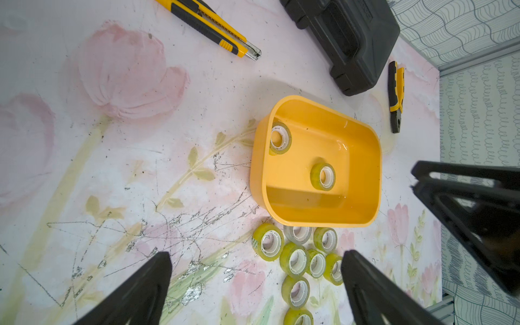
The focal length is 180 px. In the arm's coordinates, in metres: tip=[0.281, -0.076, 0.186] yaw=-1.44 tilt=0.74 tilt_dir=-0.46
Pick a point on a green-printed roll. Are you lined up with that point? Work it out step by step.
Green-printed roll: pixel (322, 171)
Spot straight below the gripper: (200, 214)
Gap right in the image: about 0.220 m
Gap up in the image: about 0.060 m
Image right, in the arm's axes = (cos(yaw), sin(yaw)) = (cos(-1.44), sin(-1.44)) = (0.130, -0.991)
Image up, in the arm's axes = (-sin(yaw), cos(yaw)) = (0.991, 0.130)
Move = gap right * image right + gap up * image up = 0.220 * (0.130, -0.991) + 0.060 * (0.991, 0.130) = (0.088, -0.210) m
New position = tip + move = (0.281, -0.076) + (0.088, -0.210) = (0.369, -0.286) m
Length of the move = sqrt(0.088^2 + (-0.210)^2) = 0.228 m
Lined up (within 0.02 m)? 0.228 >= 0.02, so no
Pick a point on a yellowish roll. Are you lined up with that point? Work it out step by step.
Yellowish roll: pixel (333, 275)
Spot straight below the gripper: (200, 214)
Gap right in the image: about 0.238 m
Gap up in the image: about -0.118 m
Image right, in the arm's axes = (cos(yaw), sin(yaw)) = (cos(-1.44), sin(-1.44)) = (0.130, -0.991)
Image up, in the arm's axes = (-sin(yaw), cos(yaw)) = (0.991, 0.130)
Move = gap right * image right + gap up * image up = 0.238 * (0.130, -0.991) + (-0.118) * (0.991, 0.130) = (-0.086, -0.251) m
New position = tip + move = (0.281, -0.076) + (-0.086, -0.251) = (0.195, -0.327) m
Length of the move = sqrt((-0.086)^2 + (-0.251)^2) = 0.265 m
Lined up (within 0.02 m)? 0.265 >= 0.02, so no
